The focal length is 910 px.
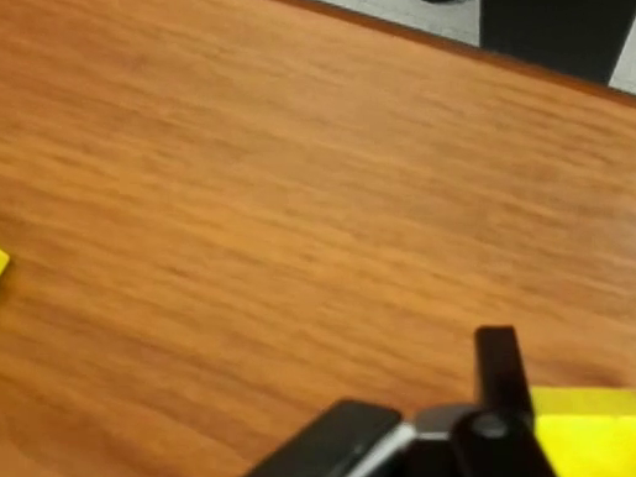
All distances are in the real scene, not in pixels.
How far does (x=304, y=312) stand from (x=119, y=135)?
66 millimetres

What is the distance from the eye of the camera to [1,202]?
246 millimetres

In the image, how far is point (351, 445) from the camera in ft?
0.38

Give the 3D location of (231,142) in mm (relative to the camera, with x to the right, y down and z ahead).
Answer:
(-21, -24, 237)

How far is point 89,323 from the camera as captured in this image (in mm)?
237

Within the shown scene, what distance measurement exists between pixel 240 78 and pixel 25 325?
0.270 feet

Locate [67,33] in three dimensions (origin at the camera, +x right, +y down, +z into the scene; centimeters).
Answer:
(-6.3, -5.2, 24.9)

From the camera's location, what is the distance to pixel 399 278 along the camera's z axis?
22.4 cm

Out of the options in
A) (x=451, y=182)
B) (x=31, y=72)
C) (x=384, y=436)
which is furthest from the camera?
(x=31, y=72)

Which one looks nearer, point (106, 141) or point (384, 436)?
point (384, 436)

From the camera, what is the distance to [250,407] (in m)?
0.23

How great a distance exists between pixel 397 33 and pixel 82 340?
11.1 centimetres

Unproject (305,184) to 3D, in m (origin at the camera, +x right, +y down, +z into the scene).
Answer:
(-0.003, -0.013, 0.232)

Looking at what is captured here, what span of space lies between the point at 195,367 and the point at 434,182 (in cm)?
7.5

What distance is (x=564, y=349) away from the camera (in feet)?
0.70

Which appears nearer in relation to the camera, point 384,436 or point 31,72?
point 384,436

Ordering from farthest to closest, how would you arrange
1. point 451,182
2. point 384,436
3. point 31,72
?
point 31,72, point 451,182, point 384,436

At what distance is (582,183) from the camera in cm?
21.9

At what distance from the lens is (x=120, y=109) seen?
0.24 metres

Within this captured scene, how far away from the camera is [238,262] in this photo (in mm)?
232

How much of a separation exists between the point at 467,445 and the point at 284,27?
14.8 cm

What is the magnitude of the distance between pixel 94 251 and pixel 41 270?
1.4cm

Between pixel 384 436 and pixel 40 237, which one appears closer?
pixel 384 436
